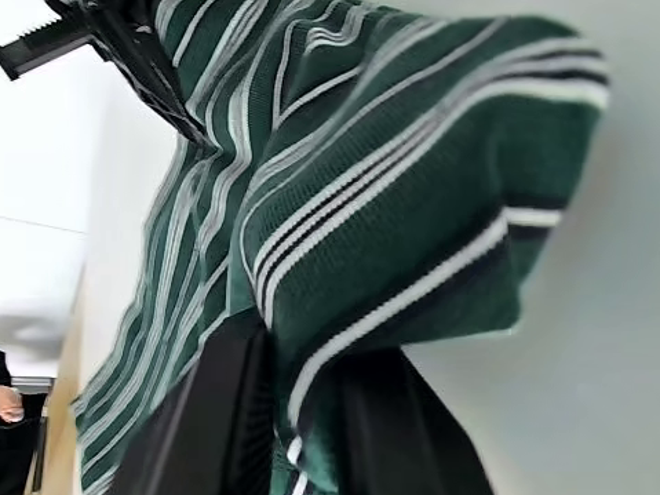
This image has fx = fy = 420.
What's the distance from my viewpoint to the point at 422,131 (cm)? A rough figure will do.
7 centimetres

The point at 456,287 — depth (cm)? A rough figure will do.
6 centimetres

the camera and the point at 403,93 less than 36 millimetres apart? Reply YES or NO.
NO

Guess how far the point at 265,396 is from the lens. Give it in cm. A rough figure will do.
7 centimetres

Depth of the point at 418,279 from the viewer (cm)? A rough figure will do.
7 centimetres

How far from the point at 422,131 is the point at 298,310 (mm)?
37 millimetres

